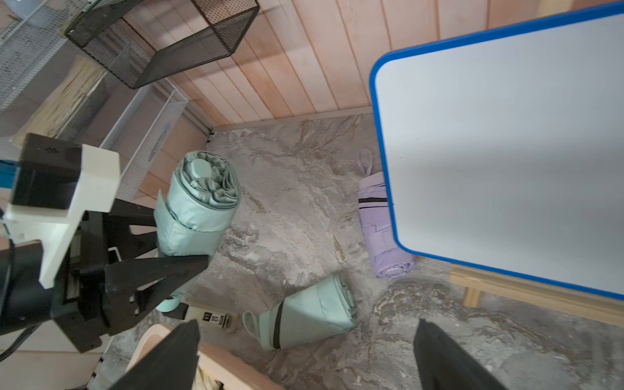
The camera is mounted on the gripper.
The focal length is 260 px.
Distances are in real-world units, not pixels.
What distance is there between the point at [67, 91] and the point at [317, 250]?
They're about 58.1cm apart.
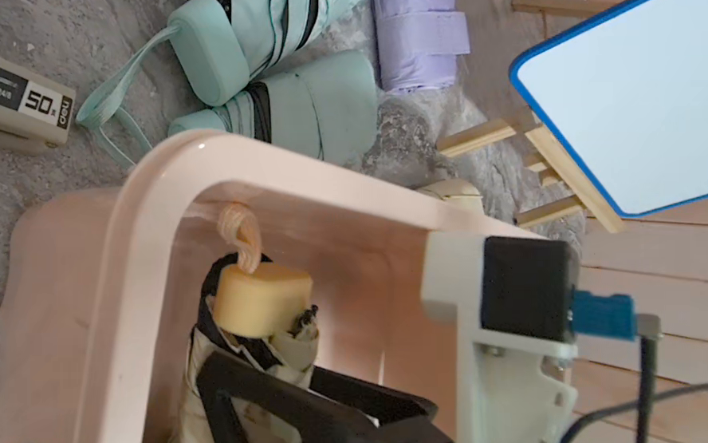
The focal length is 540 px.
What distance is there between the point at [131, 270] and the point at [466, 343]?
They're about 11.7cm apart.
